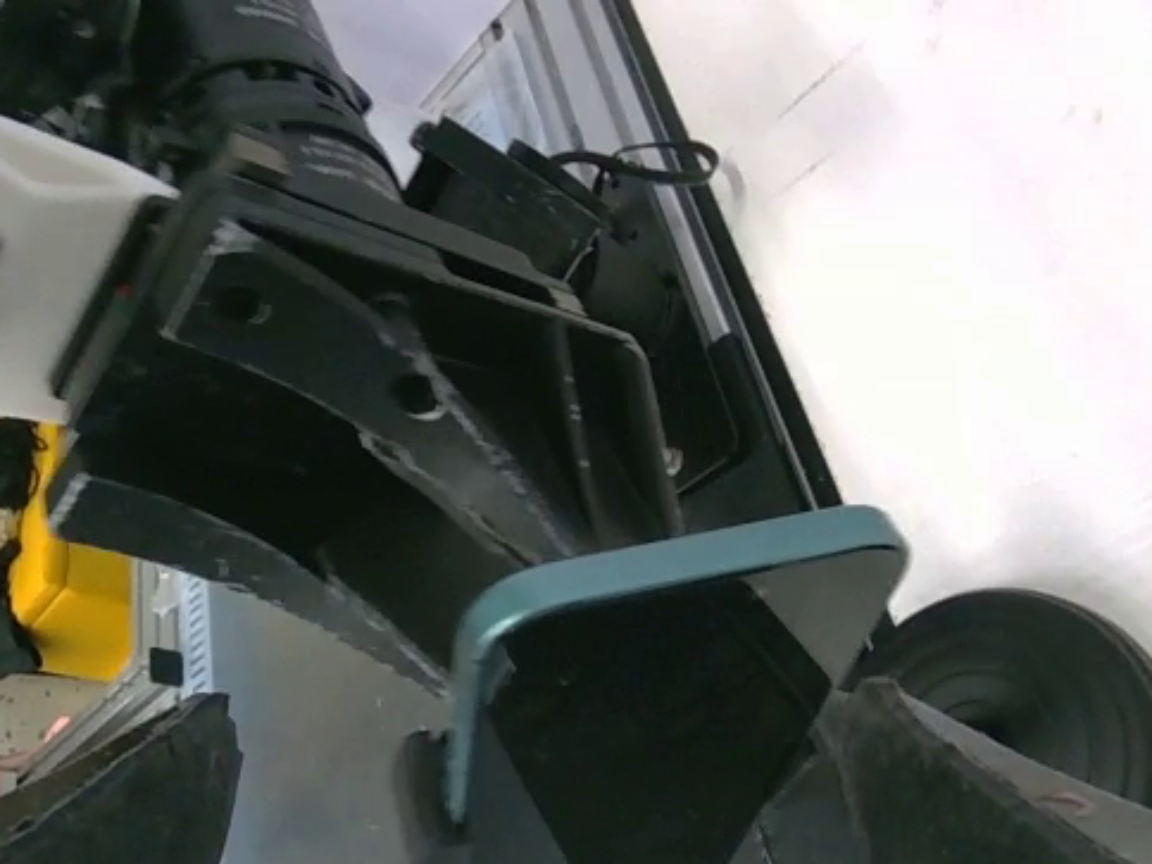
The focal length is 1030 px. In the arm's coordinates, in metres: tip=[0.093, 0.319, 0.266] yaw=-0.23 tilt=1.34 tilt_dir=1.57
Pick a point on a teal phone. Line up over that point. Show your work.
Teal phone: pixel (653, 655)
Spot straight below the gripper: (607, 718)
Offset right in the image ≈ 0.010 m
Offset up in the image ≈ 0.007 m
Image right, in the arm's axes = (cos(yaw), sin(yaw)) = (cos(-0.23), sin(-0.23)) = (0.974, -0.228)
Image up, in the arm's axes = (-sin(yaw), cos(yaw)) = (0.228, 0.974)
Move = offset right · image right + offset up · image up = 0.010 · (0.974, -0.228) + 0.007 · (0.228, 0.974) = (0.011, 0.005) m
New position = tip + move = (0.093, 0.319) + (0.011, 0.005) = (0.104, 0.324) m
Length of the move = √(0.011² + 0.005²) = 0.012 m
Lined up before the move (within 0.02 m)? 0.012 < 0.02, so yes
